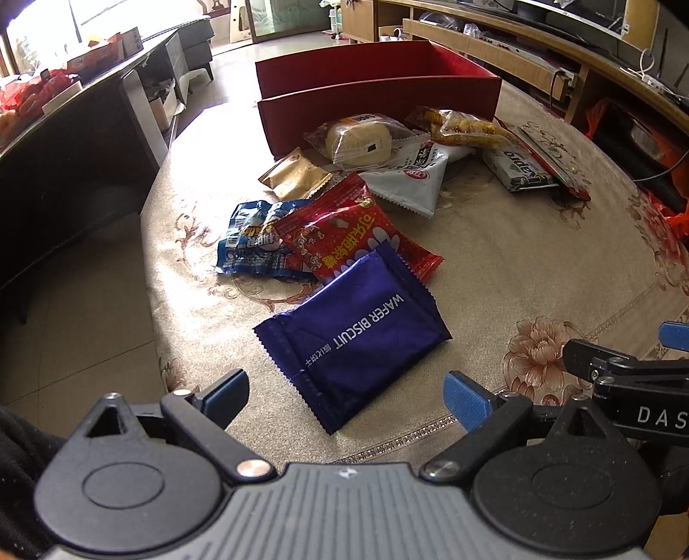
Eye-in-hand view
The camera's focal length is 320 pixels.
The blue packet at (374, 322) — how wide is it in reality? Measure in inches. 2.7 inches, roughly.
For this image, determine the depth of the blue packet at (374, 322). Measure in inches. Maybe 7.2 inches.
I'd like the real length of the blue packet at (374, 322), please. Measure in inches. I'd put the blue packet at (374, 322) at 3.9 inches.
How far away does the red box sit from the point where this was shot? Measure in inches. Roughly 15.1 inches from the viewpoint.
